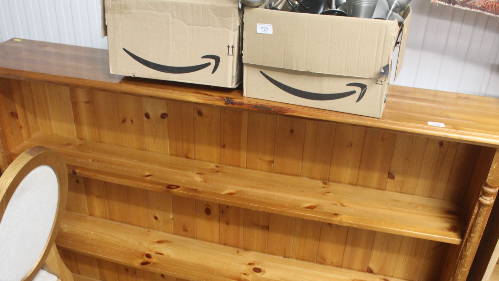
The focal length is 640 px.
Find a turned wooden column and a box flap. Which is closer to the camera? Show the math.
Turned wooden column: pixel (460, 270), depth ≈ 186.3 cm
Box flap: pixel (318, 43), depth ≈ 161.1 cm
Compare the depths: 161.1 < 186.3
Closer: box flap
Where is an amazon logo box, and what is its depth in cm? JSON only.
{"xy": [322, 59], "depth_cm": 162.3}
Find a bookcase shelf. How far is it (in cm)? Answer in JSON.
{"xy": [260, 188], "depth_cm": 200.3}
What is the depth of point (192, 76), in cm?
174.7
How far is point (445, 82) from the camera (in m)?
1.905
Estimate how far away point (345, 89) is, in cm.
165.6
